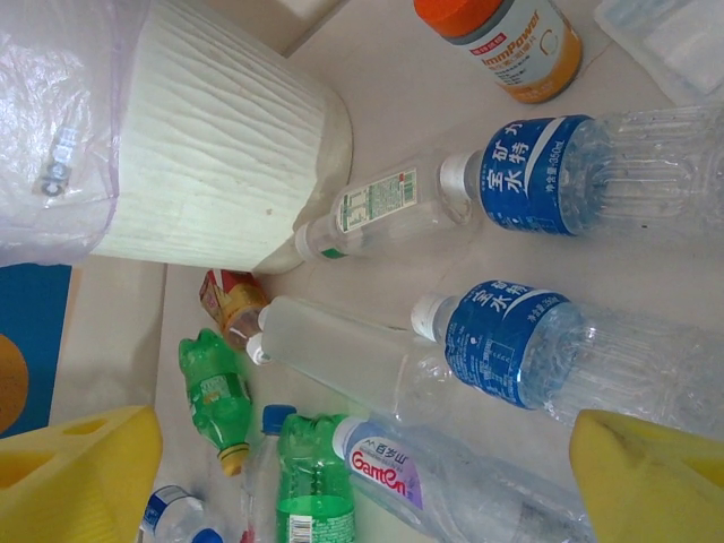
in the photo, does the white cap seen at <428, 304> have to go down or up to get to the green bottle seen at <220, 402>?
down
Keeping the green bottle where it is, which way must the white cap seen at <428, 304> be moved to reach it, right or left?
left
To reach the green bottle, which is stationary, would the white cap seen at <428, 304> move closer to the camera or farther from the camera?
farther
